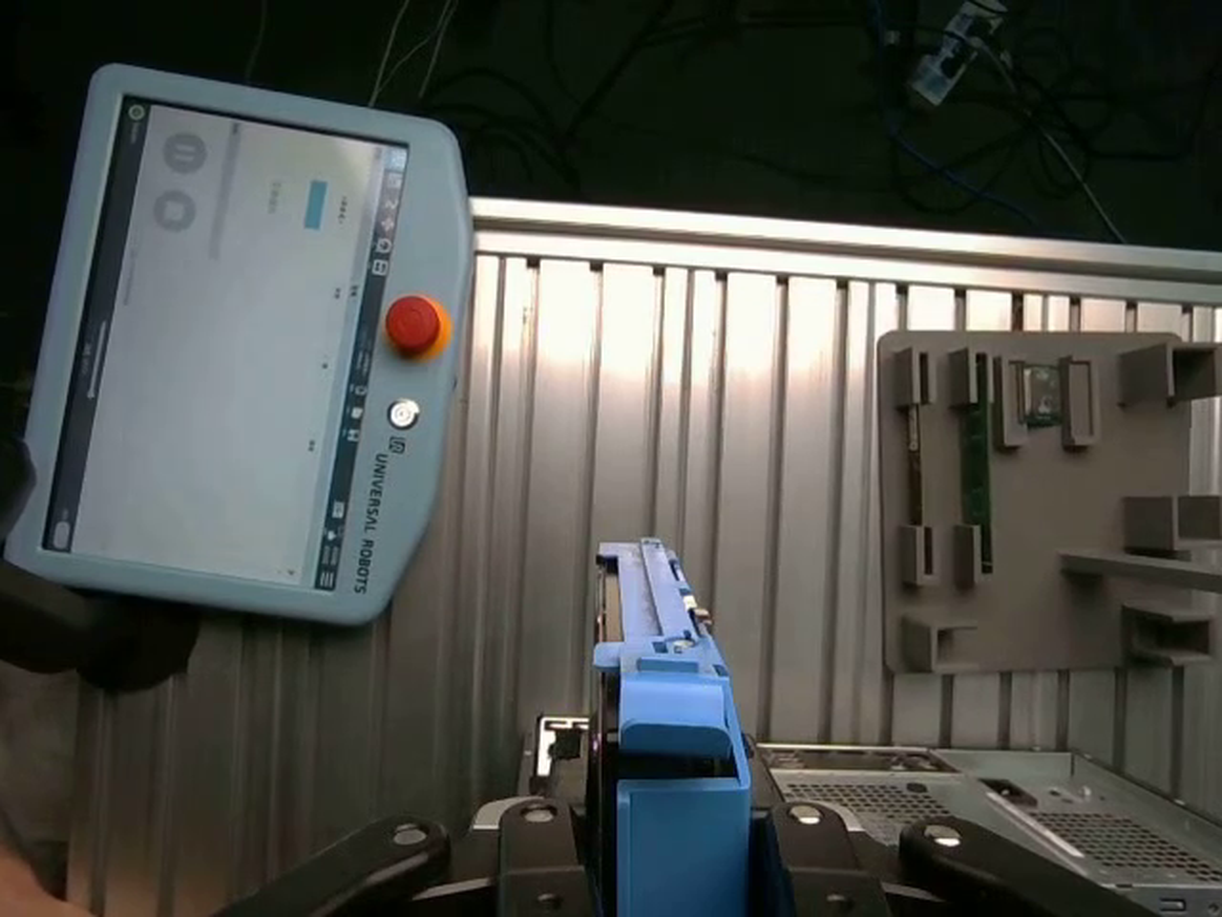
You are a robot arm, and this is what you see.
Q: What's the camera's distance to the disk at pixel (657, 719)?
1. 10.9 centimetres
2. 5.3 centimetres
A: 1.
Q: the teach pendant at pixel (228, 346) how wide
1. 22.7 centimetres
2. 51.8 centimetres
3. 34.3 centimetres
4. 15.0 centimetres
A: 1.
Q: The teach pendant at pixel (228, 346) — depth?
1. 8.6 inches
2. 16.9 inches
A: 2.
